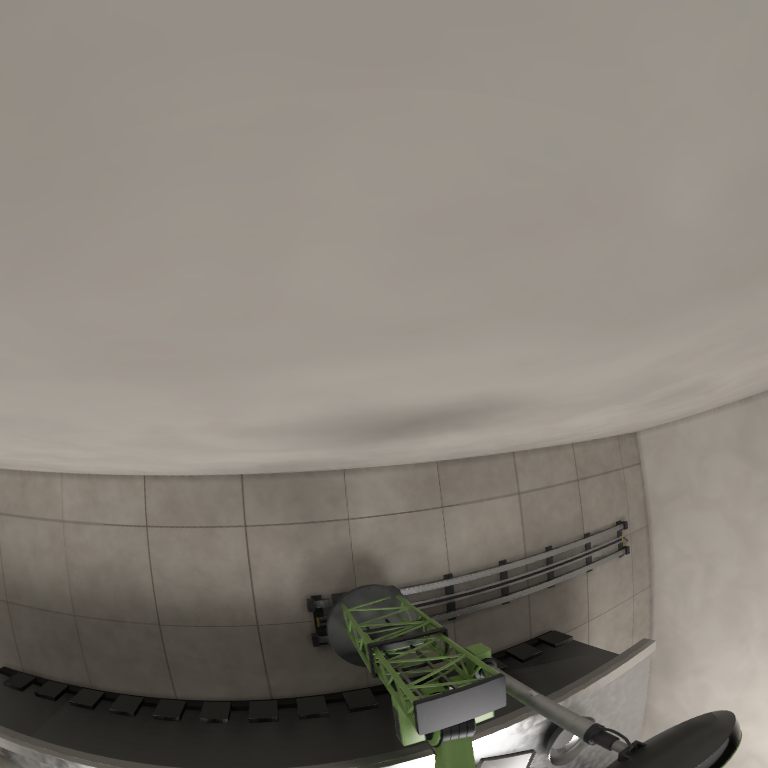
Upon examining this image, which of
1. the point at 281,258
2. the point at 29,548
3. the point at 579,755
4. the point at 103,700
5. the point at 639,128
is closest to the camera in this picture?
the point at 639,128

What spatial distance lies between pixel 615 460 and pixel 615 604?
1.275 metres

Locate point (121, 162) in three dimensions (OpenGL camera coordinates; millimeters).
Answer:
(-114, 97, -116)

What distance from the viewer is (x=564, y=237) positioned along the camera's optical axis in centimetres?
21.1

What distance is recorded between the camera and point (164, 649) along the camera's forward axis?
1544mm

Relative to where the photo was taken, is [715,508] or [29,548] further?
[715,508]

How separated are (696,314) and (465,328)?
307mm

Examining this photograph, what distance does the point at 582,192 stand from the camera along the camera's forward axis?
0.169m

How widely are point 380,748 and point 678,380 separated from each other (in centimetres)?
192.8

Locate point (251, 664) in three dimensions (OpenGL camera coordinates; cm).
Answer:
(-76.8, -162.7, -166.7)

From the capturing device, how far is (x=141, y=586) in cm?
163.0

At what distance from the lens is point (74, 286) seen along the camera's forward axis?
188 millimetres

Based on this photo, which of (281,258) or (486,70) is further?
(281,258)

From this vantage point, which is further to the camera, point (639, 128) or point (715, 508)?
point (715, 508)

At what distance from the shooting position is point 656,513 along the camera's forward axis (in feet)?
8.656

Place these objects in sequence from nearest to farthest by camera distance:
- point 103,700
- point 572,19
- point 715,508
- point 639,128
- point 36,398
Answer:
point 572,19
point 639,128
point 36,398
point 103,700
point 715,508

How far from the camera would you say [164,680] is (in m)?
1.469

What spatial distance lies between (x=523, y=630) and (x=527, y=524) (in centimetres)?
79.8

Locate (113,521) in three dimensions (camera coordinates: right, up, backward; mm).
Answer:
(-1571, -799, -1693)

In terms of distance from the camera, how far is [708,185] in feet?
0.480

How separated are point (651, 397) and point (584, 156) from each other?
1097 mm

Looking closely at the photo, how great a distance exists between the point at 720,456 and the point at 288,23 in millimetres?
3379

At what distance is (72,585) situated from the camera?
1476 millimetres
